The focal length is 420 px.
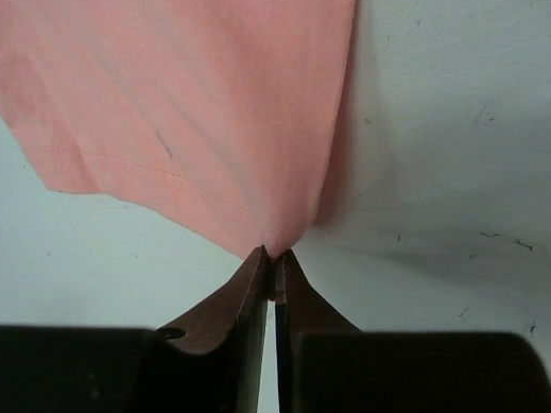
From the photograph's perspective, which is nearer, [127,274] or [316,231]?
[316,231]

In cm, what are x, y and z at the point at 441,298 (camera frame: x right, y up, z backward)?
(6.1, -3.4, -15.1)

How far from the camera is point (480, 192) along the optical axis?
124 millimetres

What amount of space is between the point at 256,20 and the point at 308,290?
0.08 meters

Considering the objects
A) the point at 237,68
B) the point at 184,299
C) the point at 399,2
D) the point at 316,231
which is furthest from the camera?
the point at 184,299

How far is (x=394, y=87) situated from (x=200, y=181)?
0.09m

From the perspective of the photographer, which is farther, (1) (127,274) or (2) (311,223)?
(1) (127,274)

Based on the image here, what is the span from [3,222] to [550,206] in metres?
0.33

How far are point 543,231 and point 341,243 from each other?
0.07 metres

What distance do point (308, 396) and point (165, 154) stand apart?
15.9 centimetres

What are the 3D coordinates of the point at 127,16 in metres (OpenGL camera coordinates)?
(-0.053, 0.068, -0.151)

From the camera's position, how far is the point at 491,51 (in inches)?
4.11

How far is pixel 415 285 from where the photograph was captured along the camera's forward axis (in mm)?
153

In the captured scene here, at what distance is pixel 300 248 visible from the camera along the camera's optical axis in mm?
173

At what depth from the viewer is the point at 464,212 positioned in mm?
130

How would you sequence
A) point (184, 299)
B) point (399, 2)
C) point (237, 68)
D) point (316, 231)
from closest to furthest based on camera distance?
point (399, 2), point (237, 68), point (316, 231), point (184, 299)

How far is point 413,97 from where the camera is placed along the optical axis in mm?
120

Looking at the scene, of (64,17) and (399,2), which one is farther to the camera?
(64,17)

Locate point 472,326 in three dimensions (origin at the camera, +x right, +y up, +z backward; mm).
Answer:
(73, -44, -149)

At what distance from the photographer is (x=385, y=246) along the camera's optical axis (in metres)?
0.15

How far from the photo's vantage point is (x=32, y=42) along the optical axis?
7.32 inches

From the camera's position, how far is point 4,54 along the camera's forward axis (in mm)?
196
